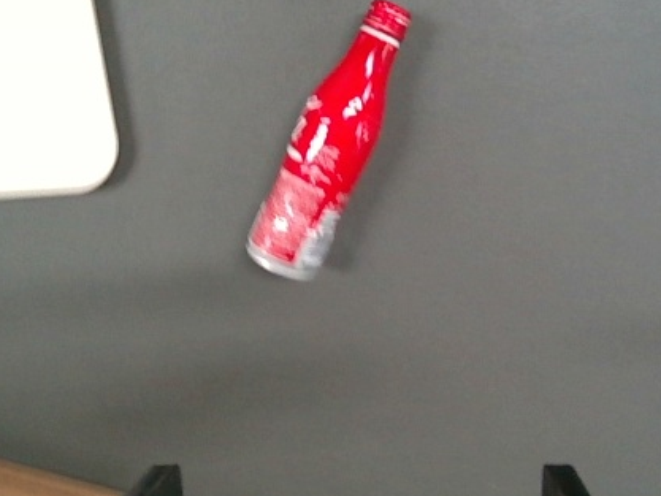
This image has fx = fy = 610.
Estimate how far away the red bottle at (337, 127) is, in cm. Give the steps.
Physical size ≈ 18.6 cm
Edge pixels: (275, 273), (391, 4)
Size in the image = sqrt((391 - 275)^2 + (273 - 4)^2) = 293 px
Depth = focal length * physical size / size in the image = 610 * 18.6 / 293 = 38.7 cm
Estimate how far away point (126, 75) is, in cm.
41.9
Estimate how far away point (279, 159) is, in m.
0.43
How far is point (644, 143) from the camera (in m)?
0.43
